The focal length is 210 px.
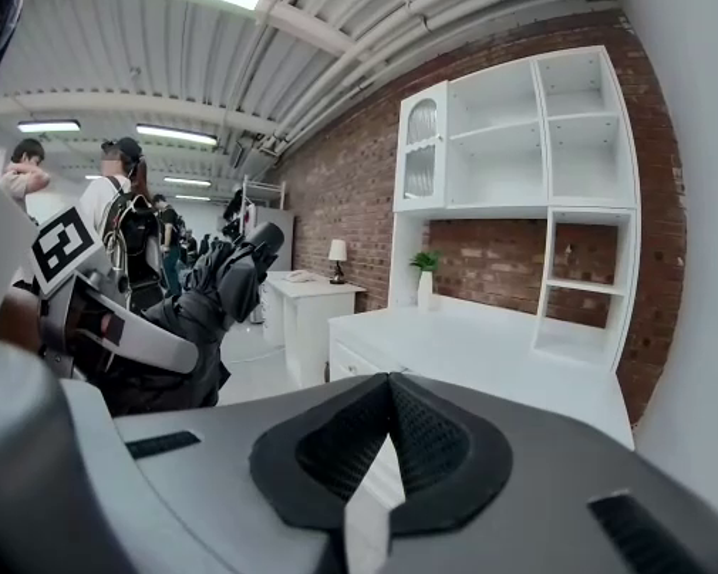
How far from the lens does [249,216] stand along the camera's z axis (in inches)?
104.57

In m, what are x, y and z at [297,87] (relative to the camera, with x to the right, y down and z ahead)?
(-0.830, -2.384, 1.973)

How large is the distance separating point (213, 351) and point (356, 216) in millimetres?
1777

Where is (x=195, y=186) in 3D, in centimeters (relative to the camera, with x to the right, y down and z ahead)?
(-394.5, -224.8, 422.4)

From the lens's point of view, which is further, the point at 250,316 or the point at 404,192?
the point at 250,316

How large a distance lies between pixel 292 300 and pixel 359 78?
2.003 meters

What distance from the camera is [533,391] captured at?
405mm

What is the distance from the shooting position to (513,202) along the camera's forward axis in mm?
602

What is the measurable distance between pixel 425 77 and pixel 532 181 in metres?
1.214

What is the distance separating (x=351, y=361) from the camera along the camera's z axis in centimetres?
81.6

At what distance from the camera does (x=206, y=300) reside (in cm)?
18.8

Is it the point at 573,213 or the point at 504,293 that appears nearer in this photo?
the point at 573,213

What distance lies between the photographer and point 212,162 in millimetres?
4044

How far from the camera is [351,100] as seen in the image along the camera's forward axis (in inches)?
68.39

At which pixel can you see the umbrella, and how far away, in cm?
(202, 310), 18.2 cm

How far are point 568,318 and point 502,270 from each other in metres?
0.385

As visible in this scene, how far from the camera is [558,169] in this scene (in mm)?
584

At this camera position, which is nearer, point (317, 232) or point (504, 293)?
point (504, 293)
